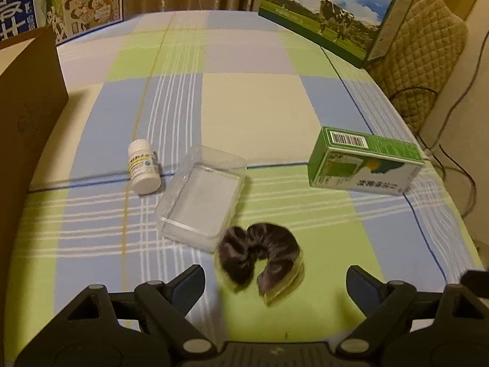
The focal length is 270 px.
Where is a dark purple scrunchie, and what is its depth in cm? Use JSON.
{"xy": [261, 254], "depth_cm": 19.4}
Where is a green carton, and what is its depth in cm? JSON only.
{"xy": [366, 166], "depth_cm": 24.8}
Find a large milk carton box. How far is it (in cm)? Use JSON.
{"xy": [334, 14], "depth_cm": 39.3}
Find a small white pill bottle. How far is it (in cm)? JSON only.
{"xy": [142, 171], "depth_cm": 20.9}
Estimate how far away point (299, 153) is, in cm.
28.9
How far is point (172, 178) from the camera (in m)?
0.238
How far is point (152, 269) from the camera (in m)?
0.191
